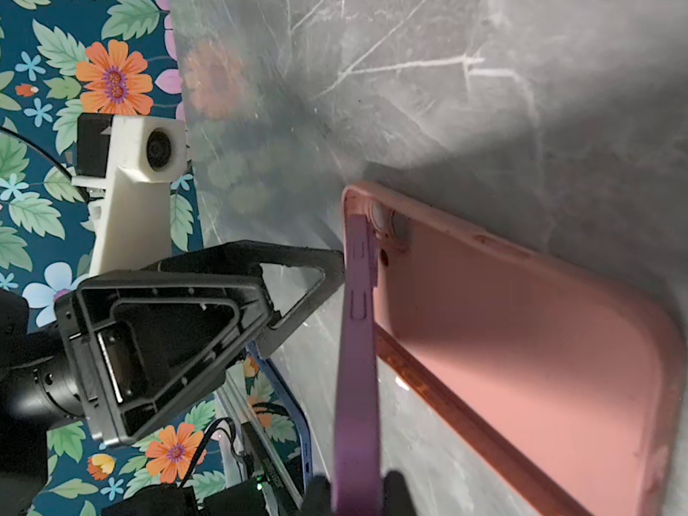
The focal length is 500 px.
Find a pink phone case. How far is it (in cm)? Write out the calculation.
Pixel: (529, 347)
Opposite edges: (365, 182), (666, 475)
Span in pixels = sqrt((666 - 365)**2 + (475 - 182)**2) = 420 px
Actual span ~ 14.1 cm
Depth = focal length * actual span / span in pixels = 500 * 14.1 / 420 = 16.8 cm
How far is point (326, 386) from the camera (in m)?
0.32
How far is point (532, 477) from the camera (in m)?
0.16
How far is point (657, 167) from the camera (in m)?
0.11
